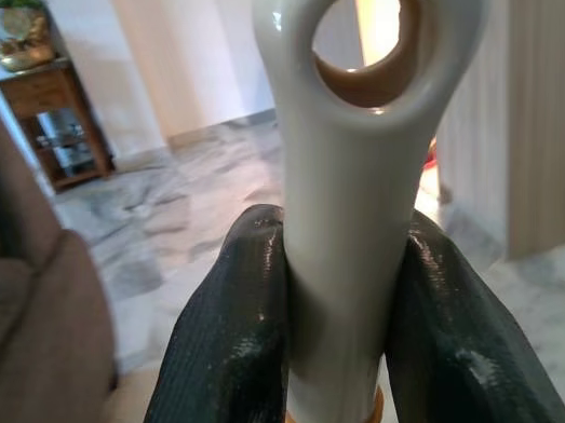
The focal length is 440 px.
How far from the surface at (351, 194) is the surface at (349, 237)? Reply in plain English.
The actual distance between the surface at (349, 237) and the surface at (351, 194) is close to 0.007 metres.
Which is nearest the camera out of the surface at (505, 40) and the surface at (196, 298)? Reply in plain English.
Of the surface at (505, 40) and the surface at (196, 298), the lower depth value goes to the surface at (196, 298).
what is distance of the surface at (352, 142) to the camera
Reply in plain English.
From the viewpoint of this photo, the surface at (352, 142) is 0.058 metres away.
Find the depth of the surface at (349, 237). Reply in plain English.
The surface at (349, 237) sits 0.065 metres from the camera.
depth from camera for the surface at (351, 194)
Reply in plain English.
The surface at (351, 194) is at a depth of 0.061 metres.
